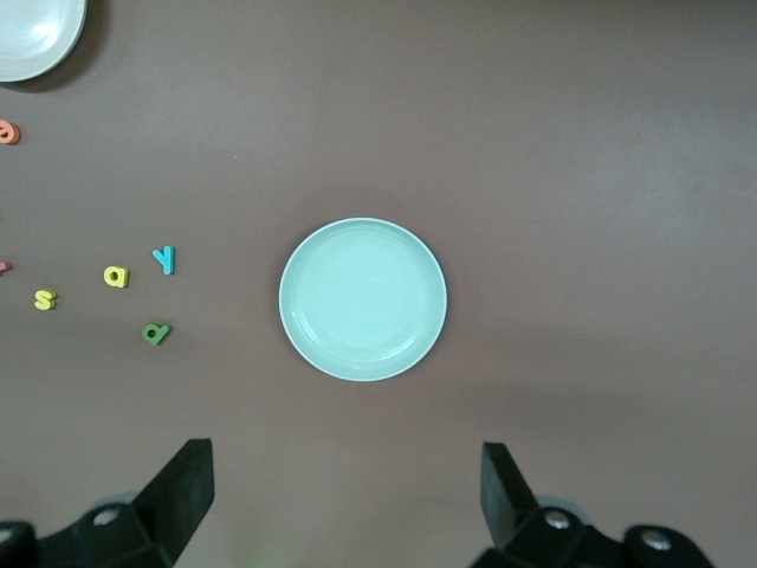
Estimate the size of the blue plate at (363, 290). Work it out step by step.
Actual span ≈ 19.8 cm
Edge pixels: (279, 299), (446, 299)
Span in the image = 446 - 279 = 167 px
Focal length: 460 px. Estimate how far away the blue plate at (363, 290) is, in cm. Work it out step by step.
Distance = focal length * actual span / span in the image = 460 * 19.8 / 167 = 54.5 cm
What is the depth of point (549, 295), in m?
0.563
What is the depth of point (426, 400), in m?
0.589
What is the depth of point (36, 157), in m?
0.538
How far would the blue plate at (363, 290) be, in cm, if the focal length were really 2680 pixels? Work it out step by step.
Distance = focal length * actual span / span in the image = 2680 * 19.8 / 167 = 317.7 cm
